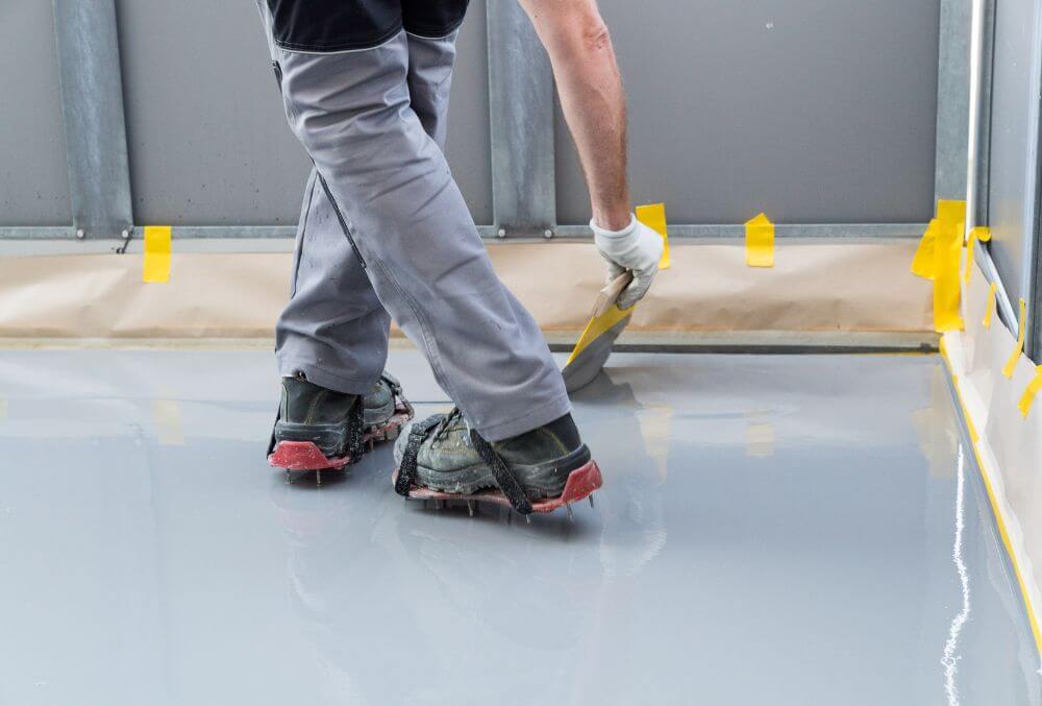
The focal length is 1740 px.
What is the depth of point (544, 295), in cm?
369.2
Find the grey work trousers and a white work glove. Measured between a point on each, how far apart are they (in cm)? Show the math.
Grey work trousers: pixel (400, 240), depth ≈ 241.1 cm
White work glove: pixel (629, 257), depth ≈ 300.9 cm
Gap across the image ≈ 35.4 cm
Depth gap = 300.9 - 241.1 = 59.8 cm
Straight-line distance = √(gap across the image² + depth gap²) = √(35.4² + 59.8²) = 69.5 cm
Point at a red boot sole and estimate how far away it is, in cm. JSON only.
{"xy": [567, 496], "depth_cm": 247.0}
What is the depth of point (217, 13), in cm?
377.7
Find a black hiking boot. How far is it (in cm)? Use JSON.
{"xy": [496, 465], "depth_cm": 250.2}
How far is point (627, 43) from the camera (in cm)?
361.0
